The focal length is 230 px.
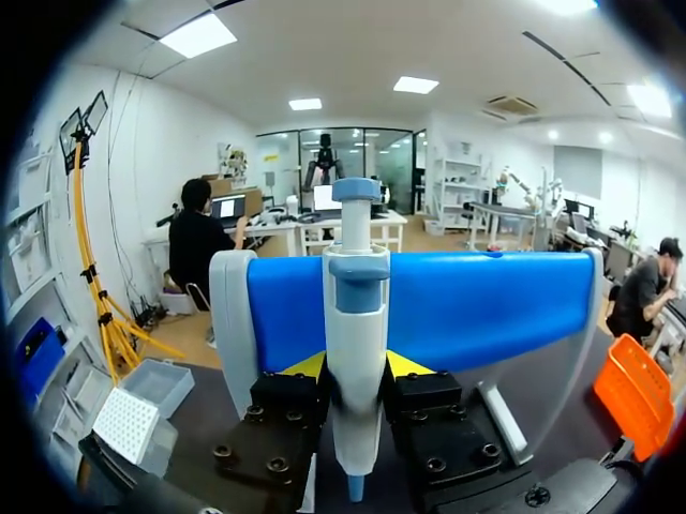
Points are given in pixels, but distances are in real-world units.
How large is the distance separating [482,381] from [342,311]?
14.49 inches

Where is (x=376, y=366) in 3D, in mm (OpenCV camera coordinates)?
(9, 38, 81)

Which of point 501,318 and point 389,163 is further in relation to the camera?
point 389,163

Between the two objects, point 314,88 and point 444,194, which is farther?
point 444,194

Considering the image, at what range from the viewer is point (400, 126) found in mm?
4793

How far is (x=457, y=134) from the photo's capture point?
146.47 inches

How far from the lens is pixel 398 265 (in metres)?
0.106

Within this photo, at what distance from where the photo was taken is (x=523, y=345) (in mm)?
114

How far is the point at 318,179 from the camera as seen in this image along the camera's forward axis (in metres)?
2.765

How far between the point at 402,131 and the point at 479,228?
10.009 feet

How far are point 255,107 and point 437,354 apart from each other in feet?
16.106

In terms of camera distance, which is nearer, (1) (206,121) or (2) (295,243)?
(2) (295,243)

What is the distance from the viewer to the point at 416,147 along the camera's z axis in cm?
499.3

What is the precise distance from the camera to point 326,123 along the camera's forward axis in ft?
15.514

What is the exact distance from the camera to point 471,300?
0.351ft

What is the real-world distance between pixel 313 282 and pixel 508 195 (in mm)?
5555

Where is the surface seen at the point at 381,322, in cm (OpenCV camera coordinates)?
(0.9, 1.9, 7.8)

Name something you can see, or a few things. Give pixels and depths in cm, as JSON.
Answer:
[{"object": "blue stand", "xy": [482, 311], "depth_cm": 10.8}, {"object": "pipette", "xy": [354, 290], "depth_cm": 7.2}]
